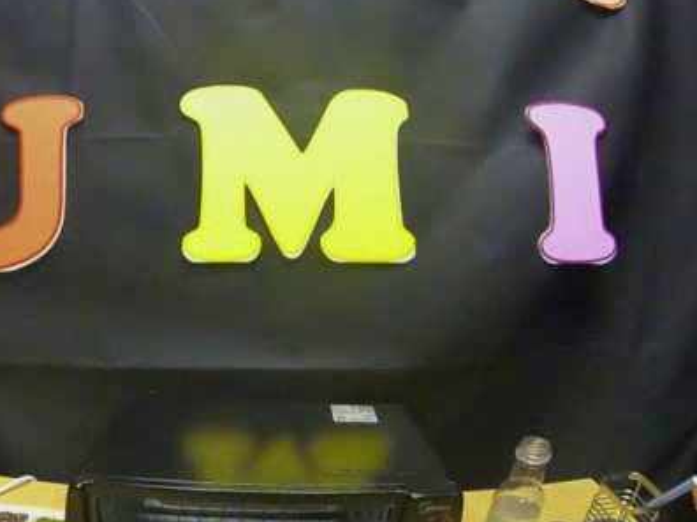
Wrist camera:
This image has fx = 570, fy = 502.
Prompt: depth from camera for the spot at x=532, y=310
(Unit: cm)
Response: 84.4 cm

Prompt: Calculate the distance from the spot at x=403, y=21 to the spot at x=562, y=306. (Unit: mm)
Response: 544 mm

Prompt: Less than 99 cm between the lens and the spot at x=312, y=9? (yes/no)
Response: Yes

